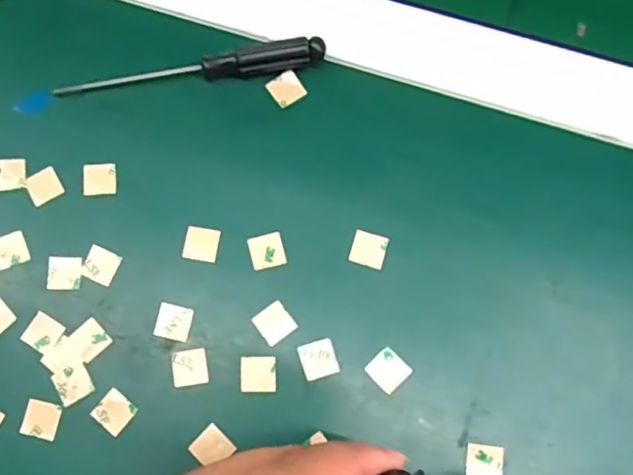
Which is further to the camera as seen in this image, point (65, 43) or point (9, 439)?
point (65, 43)

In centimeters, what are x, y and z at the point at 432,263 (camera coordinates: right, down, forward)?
(5.3, 1.2, 28.1)

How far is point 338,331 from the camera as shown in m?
0.270

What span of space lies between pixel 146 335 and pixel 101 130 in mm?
103

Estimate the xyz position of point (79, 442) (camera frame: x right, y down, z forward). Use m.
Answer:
(-0.103, 0.090, 0.246)

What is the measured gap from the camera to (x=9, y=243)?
0.265m

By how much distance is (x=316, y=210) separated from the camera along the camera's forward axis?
0.283 m

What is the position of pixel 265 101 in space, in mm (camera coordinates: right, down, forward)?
(-26, -67, 295)

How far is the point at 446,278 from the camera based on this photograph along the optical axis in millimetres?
281

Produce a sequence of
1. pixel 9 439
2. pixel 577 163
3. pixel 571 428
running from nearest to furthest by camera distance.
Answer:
pixel 9 439 → pixel 571 428 → pixel 577 163

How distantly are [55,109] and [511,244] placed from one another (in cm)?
22.8

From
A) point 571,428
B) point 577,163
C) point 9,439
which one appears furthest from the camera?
point 577,163

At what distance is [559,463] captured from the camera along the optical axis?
0.264m

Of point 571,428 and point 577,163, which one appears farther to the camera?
point 577,163

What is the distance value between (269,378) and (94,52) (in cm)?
18.6

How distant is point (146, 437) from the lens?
24.9cm

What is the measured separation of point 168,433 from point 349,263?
112 millimetres

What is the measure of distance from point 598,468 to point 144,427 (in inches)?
7.71

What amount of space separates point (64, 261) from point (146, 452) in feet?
0.314

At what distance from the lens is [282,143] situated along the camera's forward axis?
291 millimetres

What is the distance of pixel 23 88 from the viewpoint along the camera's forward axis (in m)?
0.284

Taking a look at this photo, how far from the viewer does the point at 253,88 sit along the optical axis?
0.972 feet

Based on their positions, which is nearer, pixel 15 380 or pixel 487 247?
pixel 15 380
